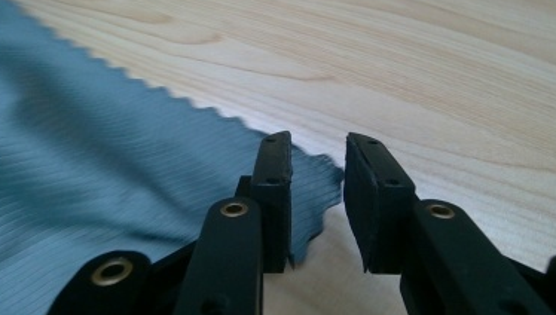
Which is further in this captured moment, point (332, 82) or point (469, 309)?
point (332, 82)

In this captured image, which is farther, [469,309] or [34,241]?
[34,241]

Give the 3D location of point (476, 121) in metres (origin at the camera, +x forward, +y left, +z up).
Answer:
(0.139, -0.089, 0.016)

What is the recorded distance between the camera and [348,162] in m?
0.099

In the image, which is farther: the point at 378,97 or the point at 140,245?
the point at 378,97

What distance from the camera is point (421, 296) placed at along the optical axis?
0.220ft

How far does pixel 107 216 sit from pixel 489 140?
6.13 inches

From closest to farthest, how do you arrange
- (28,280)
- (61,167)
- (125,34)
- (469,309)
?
(469,309)
(28,280)
(61,167)
(125,34)

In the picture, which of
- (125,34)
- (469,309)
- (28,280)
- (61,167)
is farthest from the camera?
(125,34)

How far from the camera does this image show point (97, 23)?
0.182 m

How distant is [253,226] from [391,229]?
33mm

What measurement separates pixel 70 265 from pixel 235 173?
0.202ft

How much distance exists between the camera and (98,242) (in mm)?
112

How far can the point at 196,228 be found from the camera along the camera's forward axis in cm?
11.3

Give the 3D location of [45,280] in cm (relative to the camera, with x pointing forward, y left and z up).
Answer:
(11.1, 7.8, -4.1)

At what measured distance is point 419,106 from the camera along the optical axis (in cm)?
14.5

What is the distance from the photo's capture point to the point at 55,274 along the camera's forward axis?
0.109 m

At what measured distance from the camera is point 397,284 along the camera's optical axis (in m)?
0.115

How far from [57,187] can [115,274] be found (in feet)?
0.296

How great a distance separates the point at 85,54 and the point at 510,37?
221 mm

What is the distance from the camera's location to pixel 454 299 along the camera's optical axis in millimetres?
52

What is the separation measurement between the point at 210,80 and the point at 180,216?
0.073 meters

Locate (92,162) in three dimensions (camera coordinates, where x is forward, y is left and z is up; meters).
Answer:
(0.140, 0.078, -0.002)
